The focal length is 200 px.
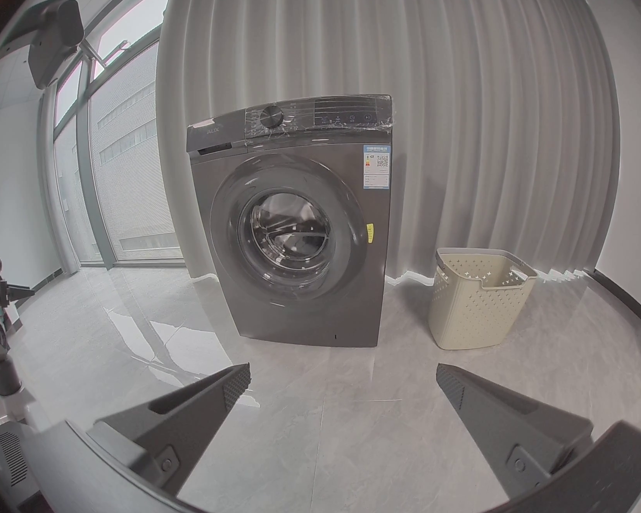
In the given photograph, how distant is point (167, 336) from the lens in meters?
0.853

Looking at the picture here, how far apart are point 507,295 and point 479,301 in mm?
122

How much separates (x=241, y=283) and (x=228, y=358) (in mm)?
343

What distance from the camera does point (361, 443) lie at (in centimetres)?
42.3

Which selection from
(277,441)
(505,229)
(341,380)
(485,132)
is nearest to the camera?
(277,441)

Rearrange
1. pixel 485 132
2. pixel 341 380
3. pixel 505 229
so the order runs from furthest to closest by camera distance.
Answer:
1. pixel 505 229
2. pixel 485 132
3. pixel 341 380

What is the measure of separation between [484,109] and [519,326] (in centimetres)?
112.6

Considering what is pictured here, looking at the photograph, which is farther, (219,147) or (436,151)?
(436,151)

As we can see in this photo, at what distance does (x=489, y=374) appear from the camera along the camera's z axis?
524 mm

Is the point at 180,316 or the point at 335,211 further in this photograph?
the point at 180,316

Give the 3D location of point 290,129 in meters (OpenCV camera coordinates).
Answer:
(-0.079, -0.317, 0.455)

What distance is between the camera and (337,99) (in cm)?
41.8

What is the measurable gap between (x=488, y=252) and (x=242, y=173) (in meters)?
1.002

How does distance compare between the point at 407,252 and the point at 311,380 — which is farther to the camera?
the point at 407,252

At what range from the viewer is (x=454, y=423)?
0.410m

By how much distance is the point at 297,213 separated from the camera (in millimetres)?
633

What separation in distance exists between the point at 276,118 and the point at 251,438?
0.882 meters

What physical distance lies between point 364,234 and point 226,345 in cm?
75.8

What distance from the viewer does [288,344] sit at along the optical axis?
0.804 meters

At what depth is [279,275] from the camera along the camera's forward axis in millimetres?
680

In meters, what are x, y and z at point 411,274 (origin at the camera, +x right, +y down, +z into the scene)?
(0.575, 0.112, 1.198)

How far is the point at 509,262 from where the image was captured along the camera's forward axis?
2.150 feet

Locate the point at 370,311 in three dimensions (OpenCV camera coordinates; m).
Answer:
(0.168, 0.185, 0.657)
